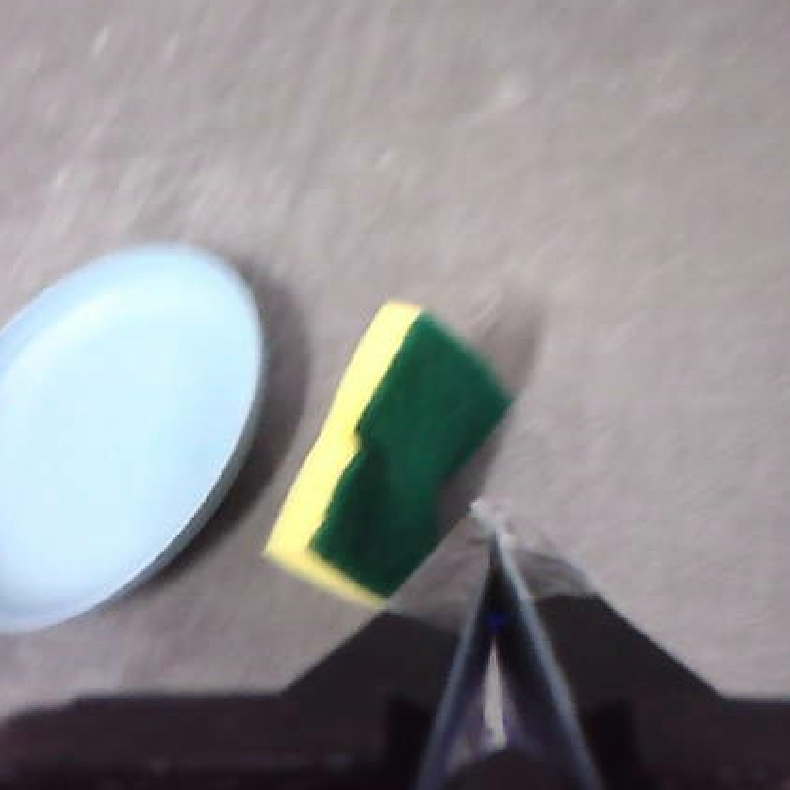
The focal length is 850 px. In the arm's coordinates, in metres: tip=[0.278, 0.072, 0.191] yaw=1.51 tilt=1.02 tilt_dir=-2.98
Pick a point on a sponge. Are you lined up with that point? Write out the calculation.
Sponge: pixel (391, 455)
Where the gripper would land if lowered vertically: (672, 752)
Gap right in the image: about -0.084 m
Gap up in the image: about 0.095 m
Image right, in the arm's axes = (cos(yaw), sin(yaw)) = (cos(1.51), sin(1.51)) = (0.061, 0.998)
Image up, in the arm's axes = (-sin(yaw), cos(yaw)) = (-0.998, 0.061)
Move = gap right * image right + gap up * image up = -0.084 * (0.061, 0.998) + 0.095 * (-0.998, 0.061) = (-0.100, -0.078) m
New position = tip + move = (0.278, 0.072) + (-0.100, -0.078) = (0.178, -0.006) m
Length of the move = sqrt((-0.100)^2 + (-0.078)^2) = 0.127 m
Lined up (within 0.02 m)? 0.127 >= 0.02, so no
